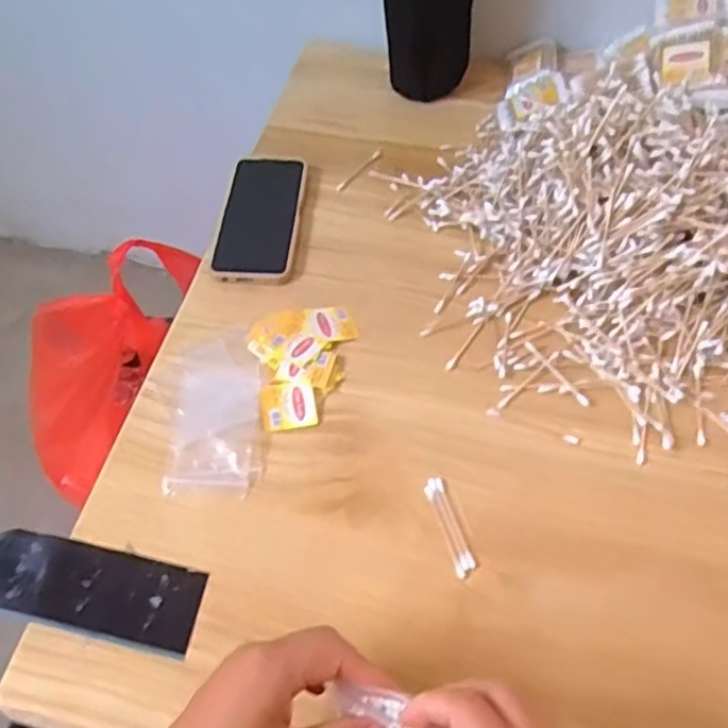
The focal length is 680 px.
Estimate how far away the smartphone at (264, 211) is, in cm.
67.7
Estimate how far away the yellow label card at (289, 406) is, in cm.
55.5
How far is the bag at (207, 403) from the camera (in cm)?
55.5
